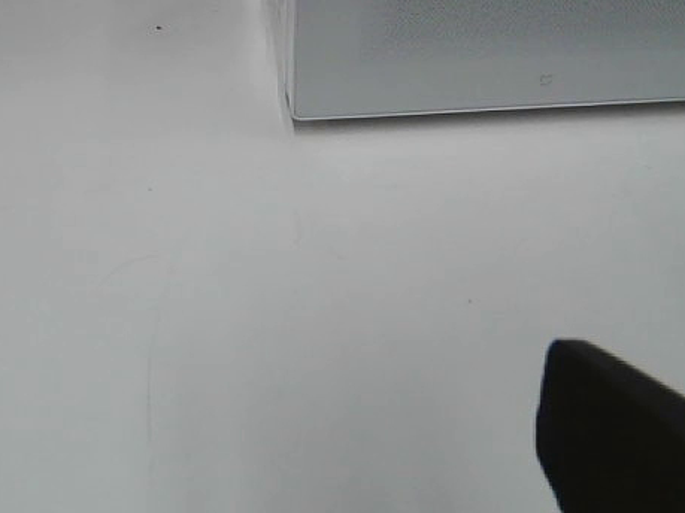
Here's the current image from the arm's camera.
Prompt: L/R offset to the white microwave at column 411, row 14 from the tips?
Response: Right: 10.7 cm

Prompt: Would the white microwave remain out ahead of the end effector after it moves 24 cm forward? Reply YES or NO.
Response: YES

